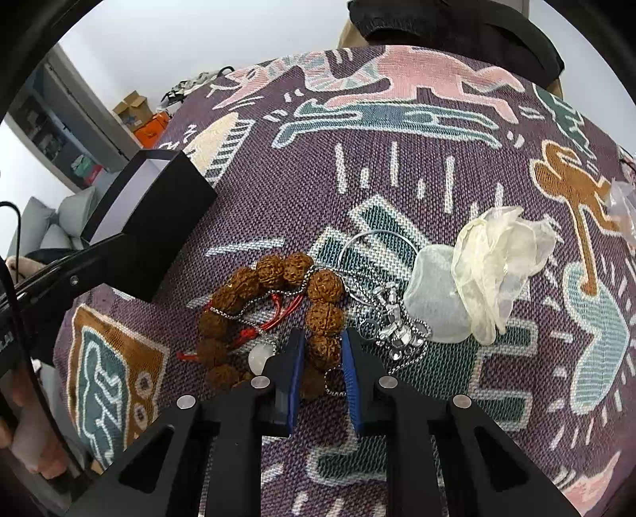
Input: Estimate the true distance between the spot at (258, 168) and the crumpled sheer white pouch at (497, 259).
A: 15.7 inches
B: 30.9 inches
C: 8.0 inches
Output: C
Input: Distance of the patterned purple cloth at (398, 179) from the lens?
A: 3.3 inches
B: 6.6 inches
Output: B
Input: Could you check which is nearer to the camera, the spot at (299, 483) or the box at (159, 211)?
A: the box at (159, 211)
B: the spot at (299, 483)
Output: B
